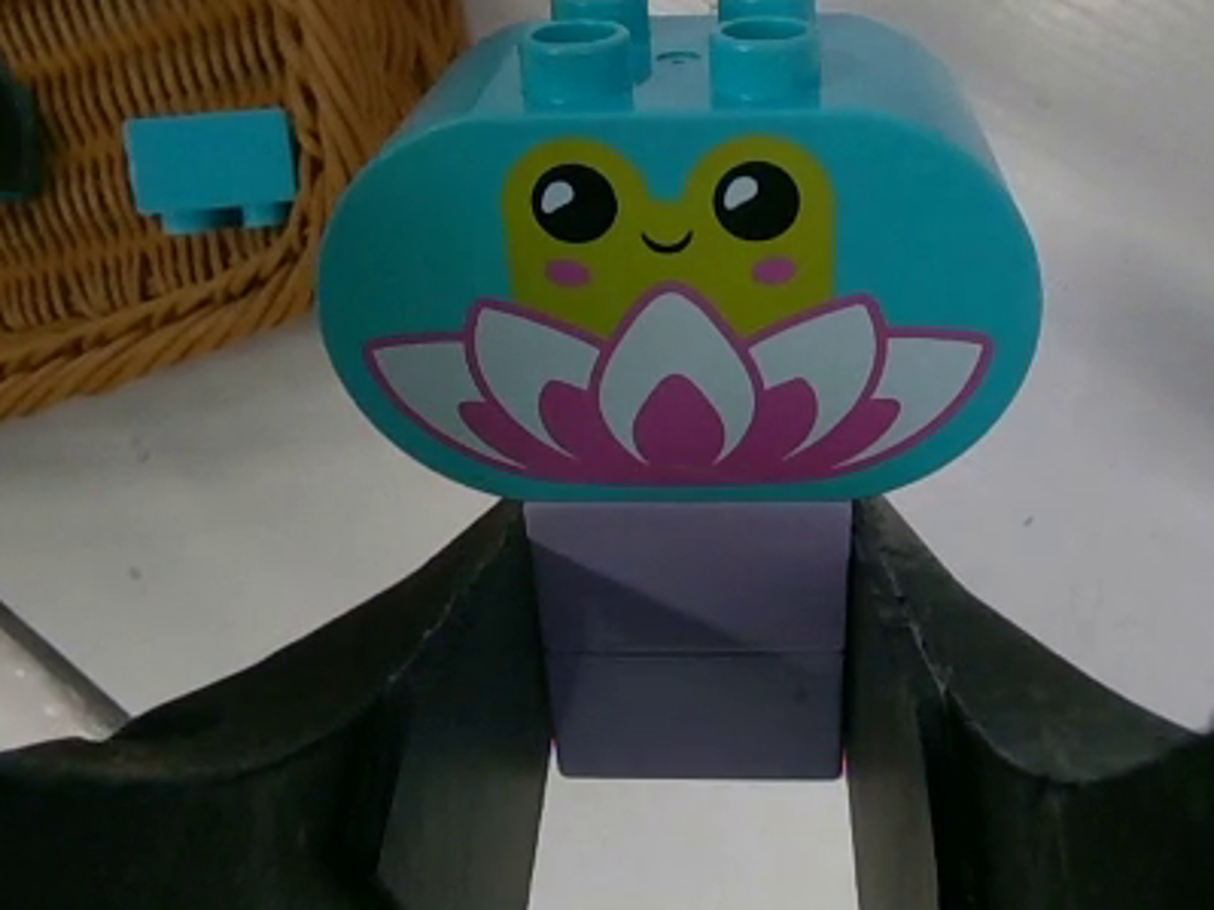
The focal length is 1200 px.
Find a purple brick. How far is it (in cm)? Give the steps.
Position in the image: (637, 576)
Endpoints: (537, 578), (847, 578)
Apparent size = 847 - 537 = 310 px
True size ≈ 3.1 cm
Distance = focal length * true size / apparent size = 1200 * 3.1 / 310 = 12.0 cm
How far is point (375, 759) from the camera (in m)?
0.073
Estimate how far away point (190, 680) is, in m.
0.364
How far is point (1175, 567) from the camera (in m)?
0.253
